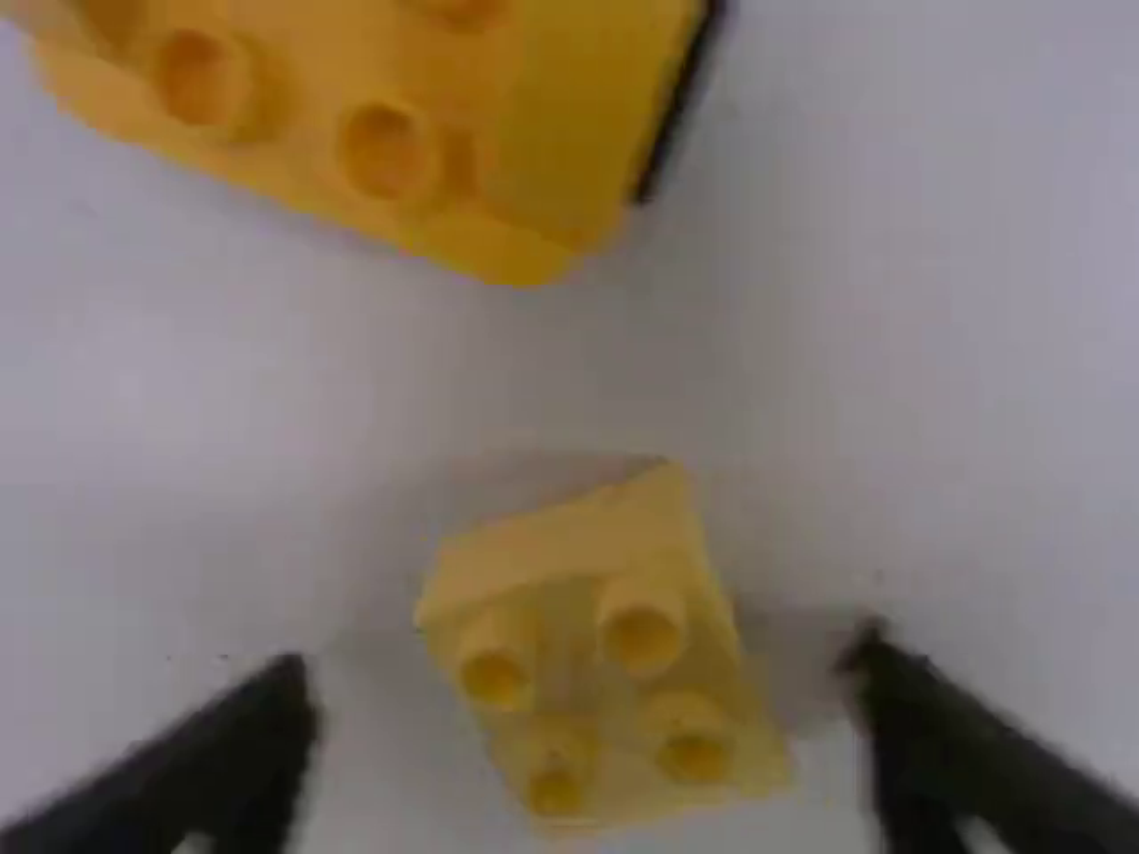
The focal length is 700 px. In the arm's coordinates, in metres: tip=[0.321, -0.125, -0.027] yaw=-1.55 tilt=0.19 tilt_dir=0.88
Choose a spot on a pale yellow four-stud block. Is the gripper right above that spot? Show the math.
Pale yellow four-stud block: at (600, 657)
Where the gripper would land: (588, 686)
Offset right in the picture ≈ 0.003 m
Offset up in the picture ≈ 0.017 m
Picture right, in the arm's axes = (cos(yaw), sin(yaw)) = (cos(-1.55), sin(-1.55)) = (0.021, -1.000)
Picture up, in the arm's axes = (-sin(yaw), cos(yaw)) = (1.000, 0.021)
Move = offset right · picture right + offset up · picture up = 0.003 · (0.021, -1.000) + 0.017 · (1.000, 0.021) = (0.017, -0.003) m
Target = tip + move = (0.321, -0.125) + (0.017, -0.003) = (0.338, -0.128) m
Length of the move = √(0.017² + (-0.003)²) = 0.017 m
Lined up (within 0.02 m)? 0.017 < 0.02, so yes
